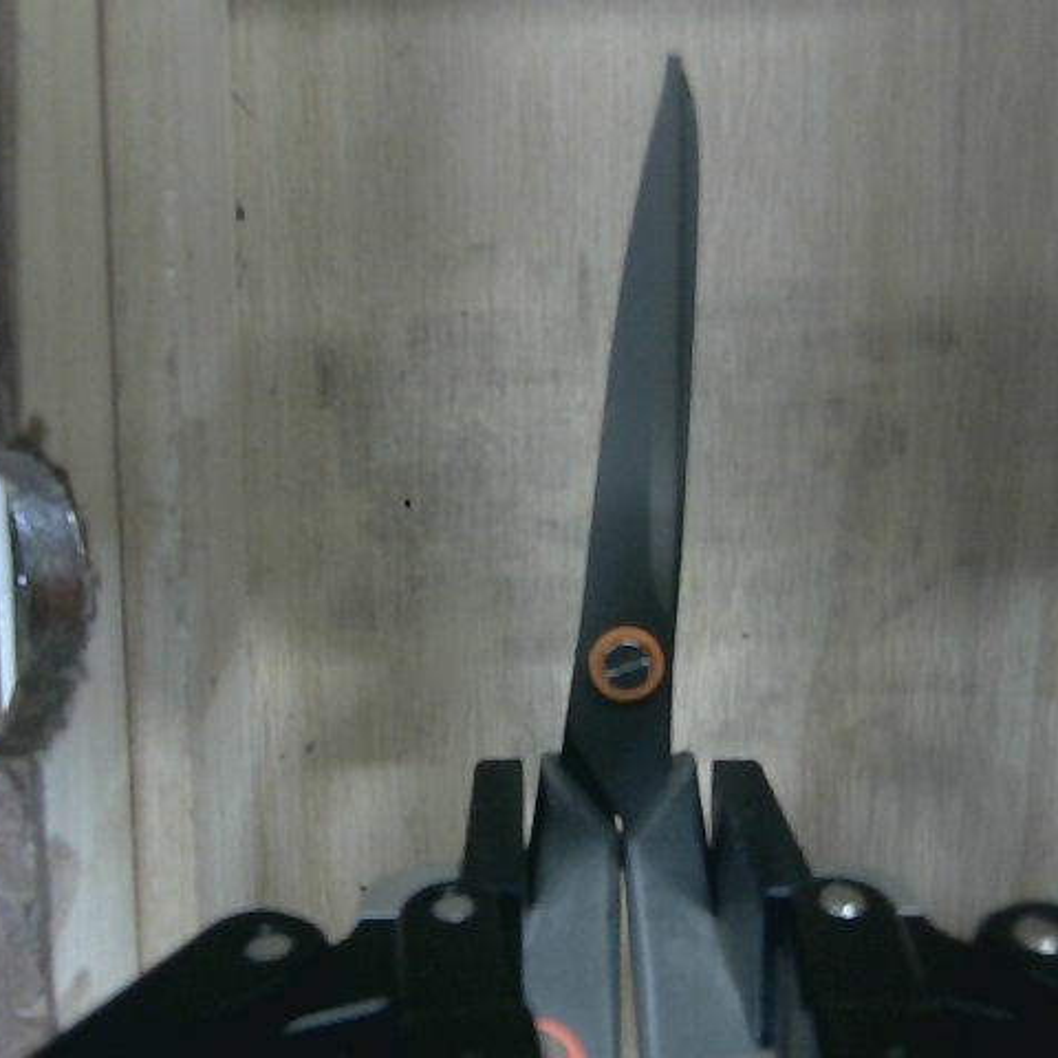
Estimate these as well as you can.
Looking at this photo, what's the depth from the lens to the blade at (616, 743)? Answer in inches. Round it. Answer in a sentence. In this image, the depth of the blade at (616, 743) is roughly 6 in.
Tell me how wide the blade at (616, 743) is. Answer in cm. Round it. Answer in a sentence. The real width of the blade at (616, 743) is roughly 1 cm.
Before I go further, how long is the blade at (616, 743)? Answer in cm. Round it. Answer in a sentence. The estimate for the length of the blade at (616, 743) is 10 cm.
